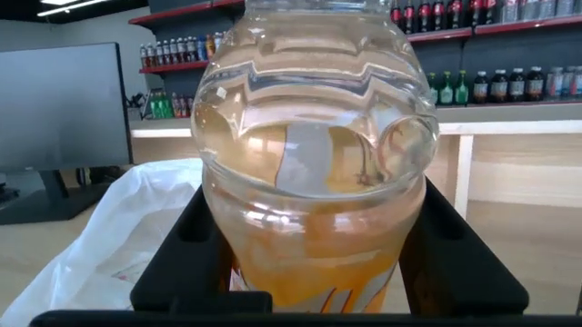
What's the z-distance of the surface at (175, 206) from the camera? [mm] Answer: ~575 mm
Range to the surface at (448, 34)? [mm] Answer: ~1751 mm
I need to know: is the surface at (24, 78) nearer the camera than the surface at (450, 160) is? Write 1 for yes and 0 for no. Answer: 0
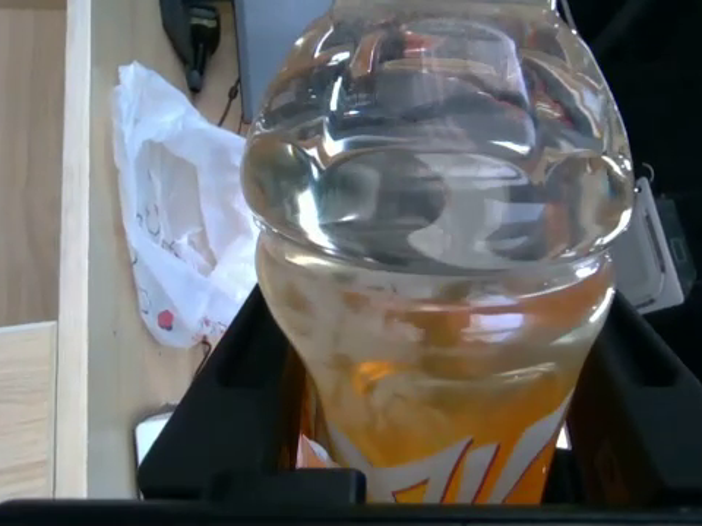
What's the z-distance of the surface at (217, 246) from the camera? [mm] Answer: ~692 mm
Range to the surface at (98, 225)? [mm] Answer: ~383 mm
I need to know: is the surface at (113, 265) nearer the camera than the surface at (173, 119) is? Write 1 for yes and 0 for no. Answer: 1
